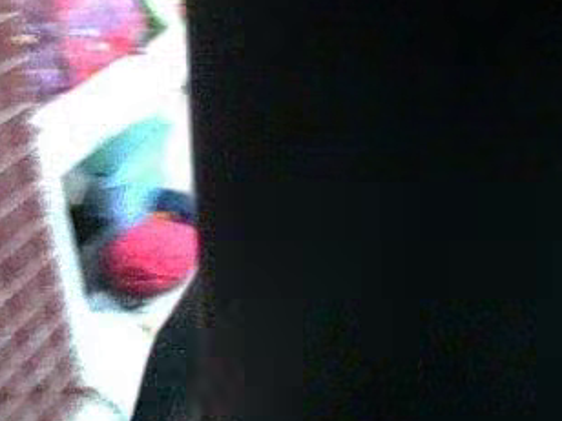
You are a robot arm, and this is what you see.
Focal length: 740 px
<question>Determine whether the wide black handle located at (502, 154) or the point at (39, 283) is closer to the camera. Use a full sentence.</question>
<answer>Comparing the wide black handle located at (502, 154) with the point at (39, 283), the nearer to the camera is the wide black handle located at (502, 154).</answer>
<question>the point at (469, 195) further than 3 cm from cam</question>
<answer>yes</answer>
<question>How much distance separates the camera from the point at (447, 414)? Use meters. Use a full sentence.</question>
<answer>From where the picture was taken, the point at (447, 414) is about 0.060 m away.</answer>
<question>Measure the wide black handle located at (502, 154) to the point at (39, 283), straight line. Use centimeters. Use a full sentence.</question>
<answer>The wide black handle located at (502, 154) and the point at (39, 283) sit about 89.2 cm from each other.</answer>
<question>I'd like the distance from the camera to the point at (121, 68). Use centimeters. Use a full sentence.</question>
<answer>The range from the camera to the point at (121, 68) is 99.3 cm.</answer>
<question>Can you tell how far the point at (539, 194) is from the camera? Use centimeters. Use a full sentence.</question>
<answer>The camera sees the point at (539, 194) at a depth of 5.1 cm.</answer>
